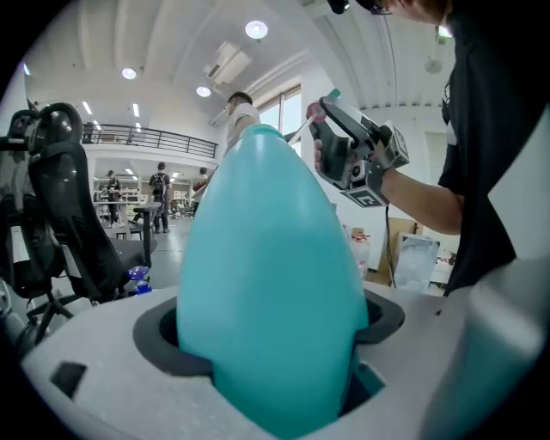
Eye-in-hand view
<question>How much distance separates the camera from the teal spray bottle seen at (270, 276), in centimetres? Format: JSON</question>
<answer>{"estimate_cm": 7.0}</answer>
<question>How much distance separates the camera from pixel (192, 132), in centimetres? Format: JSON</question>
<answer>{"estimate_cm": 437.3}</answer>
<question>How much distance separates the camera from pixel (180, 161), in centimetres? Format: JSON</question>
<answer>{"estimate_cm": 429.5}</answer>
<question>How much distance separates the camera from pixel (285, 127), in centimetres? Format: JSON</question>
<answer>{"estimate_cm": 331.9}</answer>
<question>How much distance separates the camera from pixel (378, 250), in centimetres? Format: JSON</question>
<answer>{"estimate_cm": 185.2}</answer>
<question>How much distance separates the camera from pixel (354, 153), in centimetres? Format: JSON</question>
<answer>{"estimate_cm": 18.8}</answer>
